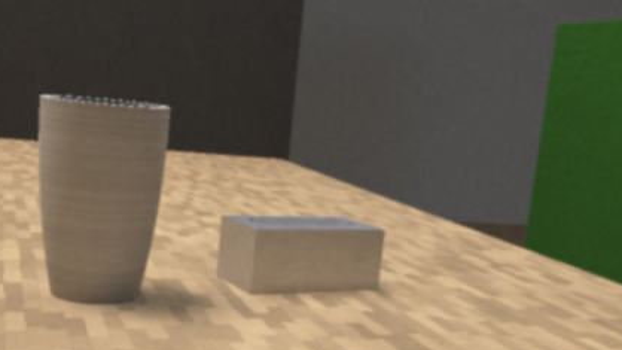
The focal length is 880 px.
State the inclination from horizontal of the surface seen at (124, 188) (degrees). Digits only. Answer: 87
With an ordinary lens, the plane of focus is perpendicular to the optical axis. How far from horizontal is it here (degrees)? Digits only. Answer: 84
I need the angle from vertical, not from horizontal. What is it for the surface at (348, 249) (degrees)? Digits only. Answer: 0
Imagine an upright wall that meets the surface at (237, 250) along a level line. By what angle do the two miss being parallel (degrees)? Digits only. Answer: 0
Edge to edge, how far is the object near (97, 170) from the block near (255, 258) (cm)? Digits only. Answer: 5
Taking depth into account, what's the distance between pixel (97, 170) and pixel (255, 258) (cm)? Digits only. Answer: 11
